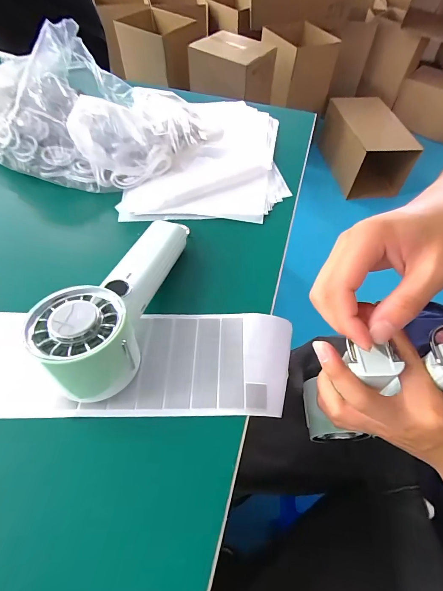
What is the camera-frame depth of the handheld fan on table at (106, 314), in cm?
24.7
